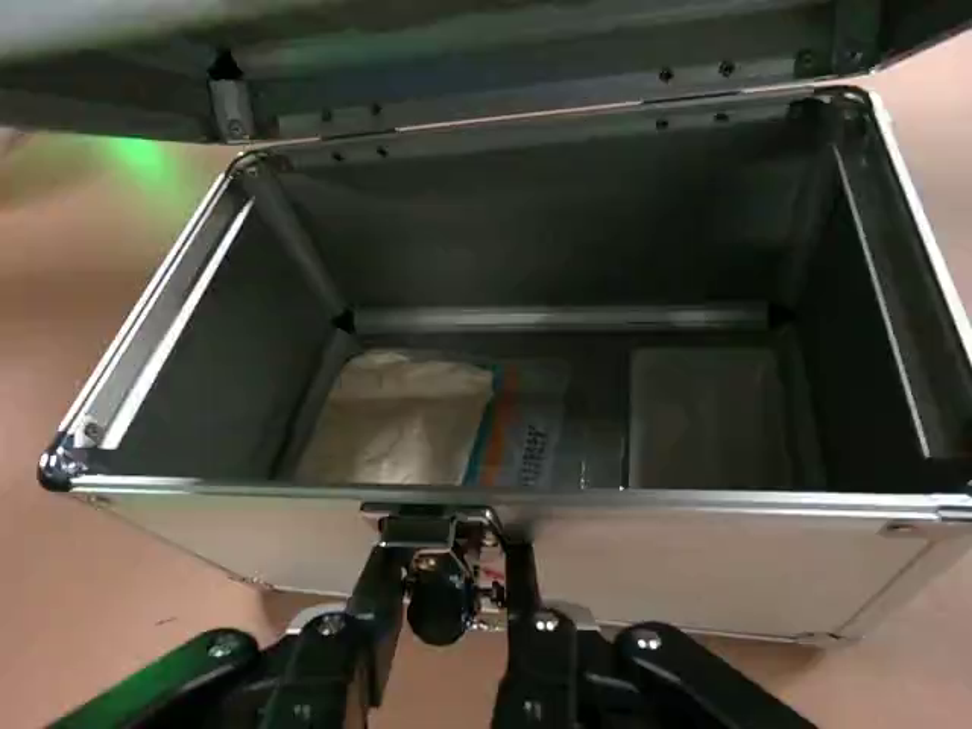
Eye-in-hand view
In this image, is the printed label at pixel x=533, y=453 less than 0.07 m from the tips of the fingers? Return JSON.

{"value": false}

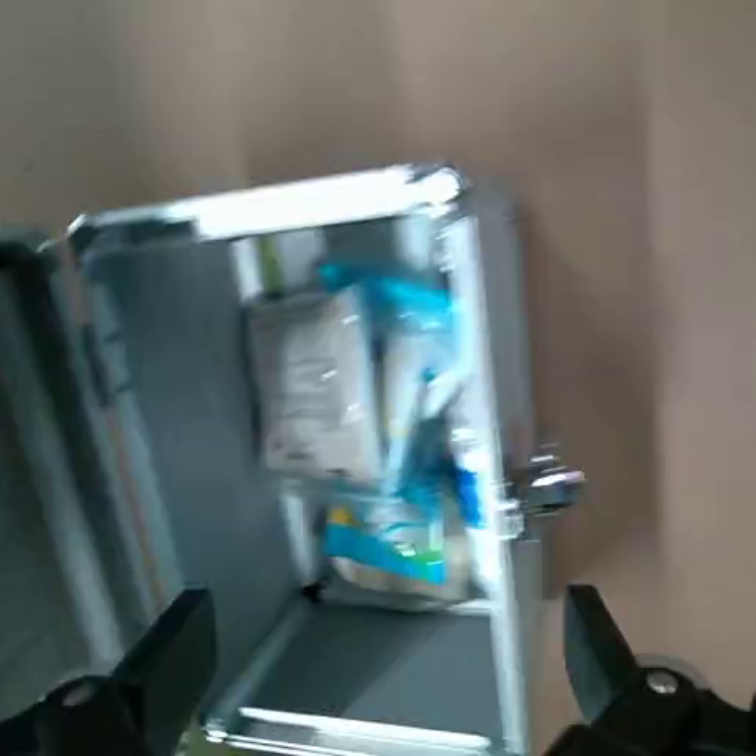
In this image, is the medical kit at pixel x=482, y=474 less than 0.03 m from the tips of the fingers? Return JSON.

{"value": false}

